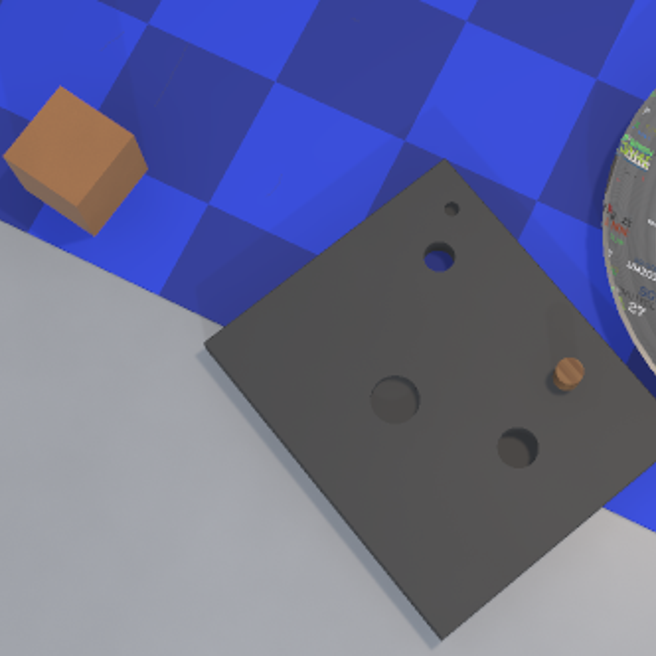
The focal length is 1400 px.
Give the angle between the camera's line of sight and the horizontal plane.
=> approximately 75°
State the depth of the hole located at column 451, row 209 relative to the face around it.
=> approximately 0.2in
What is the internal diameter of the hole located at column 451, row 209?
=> approximately 0.2in
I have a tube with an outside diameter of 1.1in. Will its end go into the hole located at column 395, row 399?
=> no
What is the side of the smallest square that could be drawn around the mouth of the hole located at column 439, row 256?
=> approximately 0.5in
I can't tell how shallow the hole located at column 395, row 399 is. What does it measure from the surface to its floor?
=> approximately 0.2in
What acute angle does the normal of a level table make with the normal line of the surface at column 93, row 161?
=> approximately 1°
